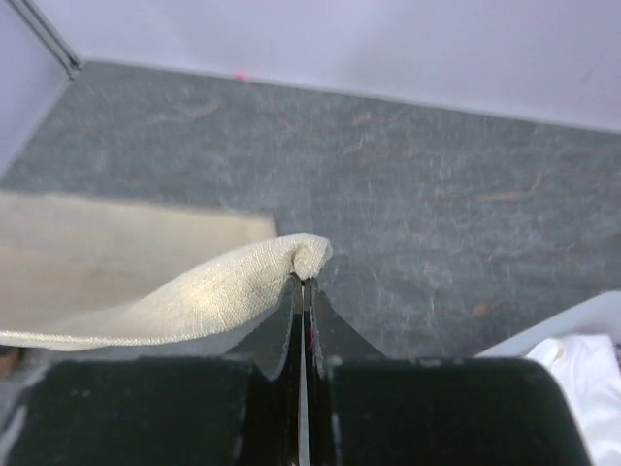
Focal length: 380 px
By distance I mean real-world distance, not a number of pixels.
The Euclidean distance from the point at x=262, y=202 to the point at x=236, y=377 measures 57.2 cm.
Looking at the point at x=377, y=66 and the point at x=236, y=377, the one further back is the point at x=377, y=66.
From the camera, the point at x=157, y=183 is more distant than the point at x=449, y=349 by 16.3 cm.
